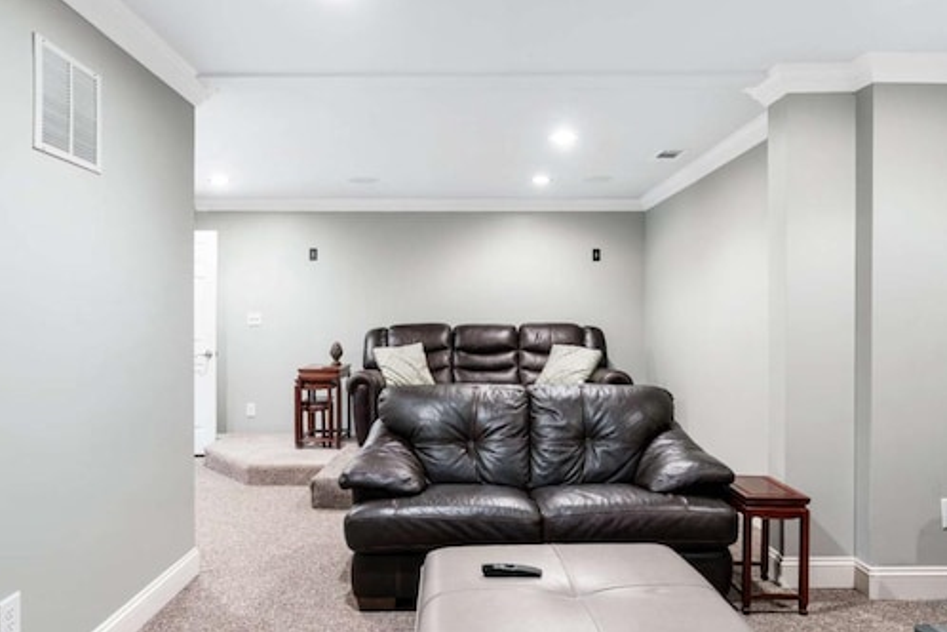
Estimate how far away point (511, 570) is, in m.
1.936
